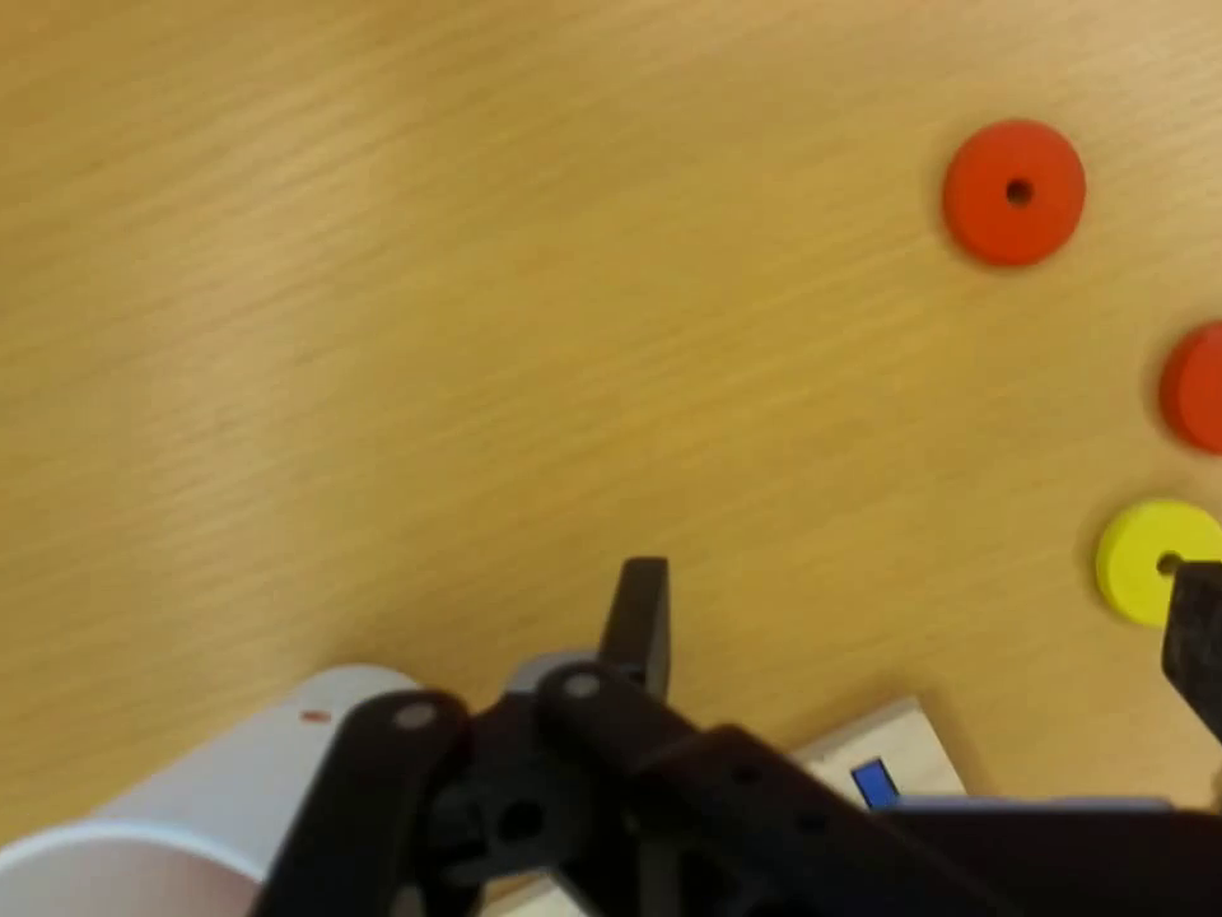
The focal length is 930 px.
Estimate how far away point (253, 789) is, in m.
0.20
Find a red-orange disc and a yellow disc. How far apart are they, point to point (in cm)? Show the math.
Red-orange disc: pixel (1016, 180), depth ≈ 24.4 cm
Yellow disc: pixel (1164, 533), depth ≈ 26.5 cm
Offset in the image plane ≈ 10.5 cm
Depth offset = 26.5 - 24.4 = 2.1 cm
Distance = √(offset in the image plane² + depth offset²) = √(10.5² + 2.1²) = 10.7 cm
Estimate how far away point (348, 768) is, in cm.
9.8
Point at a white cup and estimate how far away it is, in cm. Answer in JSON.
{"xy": [173, 825], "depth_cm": 17.5}
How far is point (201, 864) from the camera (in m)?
0.25
